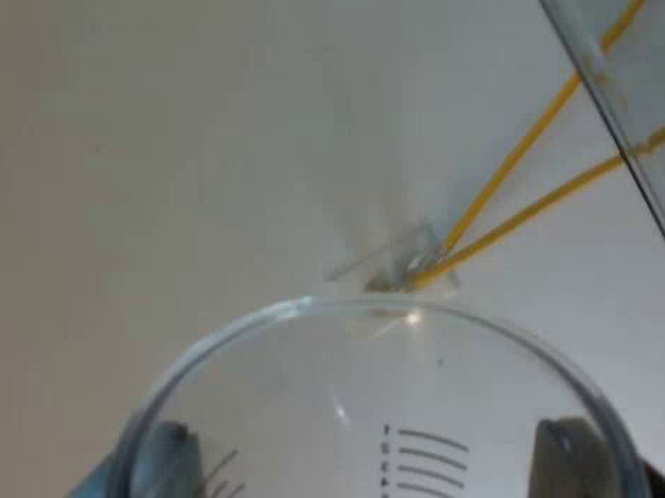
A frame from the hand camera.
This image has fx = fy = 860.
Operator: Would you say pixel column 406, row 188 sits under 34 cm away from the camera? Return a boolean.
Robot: False
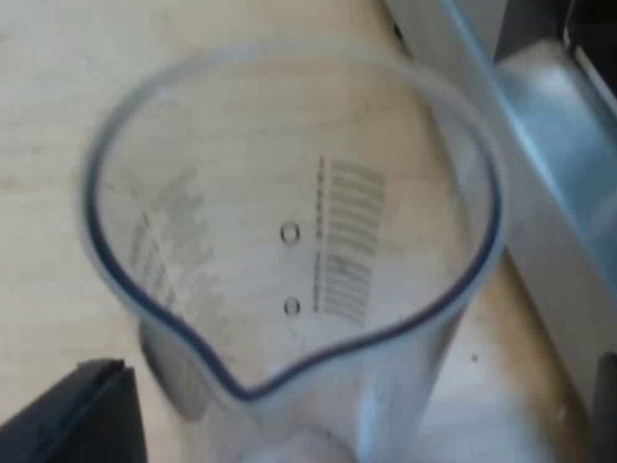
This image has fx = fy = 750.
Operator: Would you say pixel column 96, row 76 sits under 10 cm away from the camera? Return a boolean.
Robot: False
